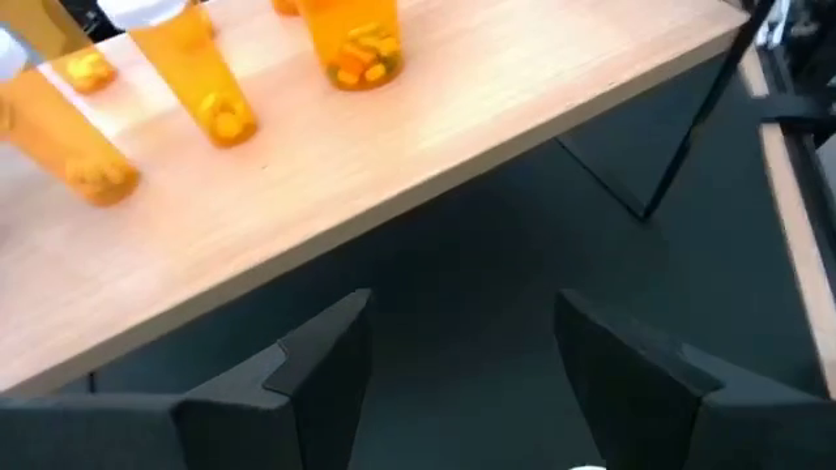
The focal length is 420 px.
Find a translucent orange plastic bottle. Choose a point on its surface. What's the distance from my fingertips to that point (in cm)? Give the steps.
Where the fingertips would meet: pixel (460, 312), depth ≈ 11.0 cm
Translucent orange plastic bottle: pixel (45, 125), depth ≈ 14.3 cm
Ahead = object depth − fingertip depth = 14.3 − 11.0 = 3.3 cm
Right of the fingertips ≈ -13.9 cm
Down from the fingertips ≈ -5.8 cm
Total distance = √(ahead² + right² + down²) = √(3.3² + (-13.9)² + (-5.8)²) = 15.4 cm
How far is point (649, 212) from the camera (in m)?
0.298
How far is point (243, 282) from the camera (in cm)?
15.1
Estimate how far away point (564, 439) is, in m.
0.236
